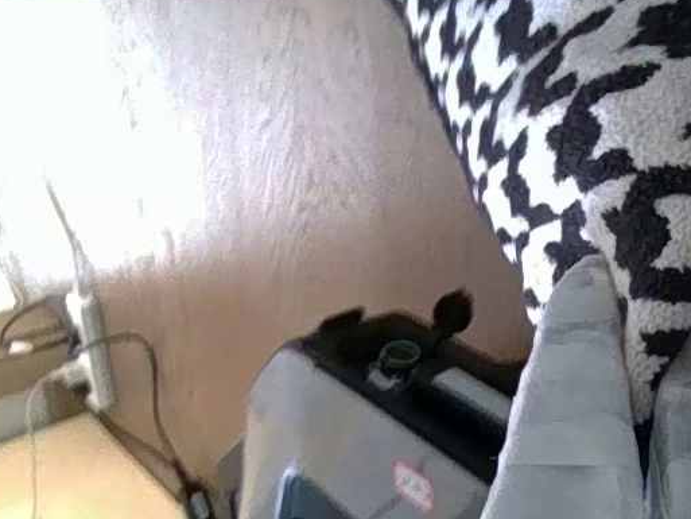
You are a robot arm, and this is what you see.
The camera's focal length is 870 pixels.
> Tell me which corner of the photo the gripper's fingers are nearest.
The gripper's fingers are nearest the lower right corner.
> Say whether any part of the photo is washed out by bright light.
Yes, the upper left.
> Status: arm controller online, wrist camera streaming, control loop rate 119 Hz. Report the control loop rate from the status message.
The control loop rate is 119 Hz.
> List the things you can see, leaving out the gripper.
Grey and black machine, power strip, cables, black-and-white fabric, wood-look surface
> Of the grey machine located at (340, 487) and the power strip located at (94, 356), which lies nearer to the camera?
grey machine
